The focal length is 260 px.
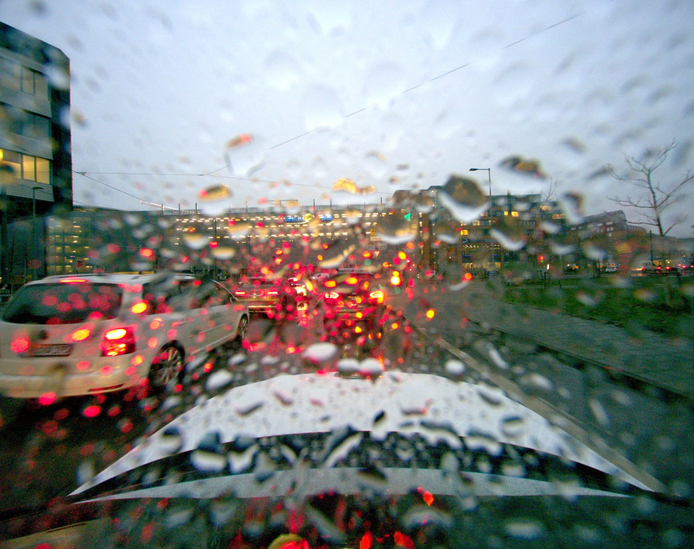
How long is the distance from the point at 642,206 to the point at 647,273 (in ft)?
6.91

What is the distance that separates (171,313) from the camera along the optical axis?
12.4 feet

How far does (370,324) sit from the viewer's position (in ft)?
23.8

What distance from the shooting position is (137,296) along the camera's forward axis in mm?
3323

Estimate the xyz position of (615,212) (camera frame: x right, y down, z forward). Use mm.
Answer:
(9093, -2063, 8938)

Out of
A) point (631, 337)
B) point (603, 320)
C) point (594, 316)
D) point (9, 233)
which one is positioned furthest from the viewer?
point (9, 233)

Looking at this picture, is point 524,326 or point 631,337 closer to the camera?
point 631,337

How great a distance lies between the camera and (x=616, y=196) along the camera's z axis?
8.92 metres

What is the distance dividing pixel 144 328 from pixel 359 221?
24453mm

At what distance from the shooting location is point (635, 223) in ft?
27.8

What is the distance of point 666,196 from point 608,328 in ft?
16.8

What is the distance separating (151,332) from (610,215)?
13.1 m

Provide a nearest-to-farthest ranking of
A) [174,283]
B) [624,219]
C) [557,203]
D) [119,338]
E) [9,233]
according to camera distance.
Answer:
1. [119,338]
2. [174,283]
3. [624,219]
4. [557,203]
5. [9,233]

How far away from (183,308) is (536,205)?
18.4 m

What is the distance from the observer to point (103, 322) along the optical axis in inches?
121

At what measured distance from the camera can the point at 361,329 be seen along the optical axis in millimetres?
7167

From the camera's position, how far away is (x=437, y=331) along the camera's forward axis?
700 centimetres

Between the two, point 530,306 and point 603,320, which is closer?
point 603,320

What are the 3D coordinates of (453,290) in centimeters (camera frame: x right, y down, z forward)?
(724, 121, 1847)

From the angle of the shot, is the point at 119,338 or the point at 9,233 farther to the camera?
the point at 9,233

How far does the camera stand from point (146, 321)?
3.34 metres

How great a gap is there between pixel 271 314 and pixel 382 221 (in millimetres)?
19513

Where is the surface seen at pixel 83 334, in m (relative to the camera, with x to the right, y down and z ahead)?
(-3.11, 0.70, 3.01)
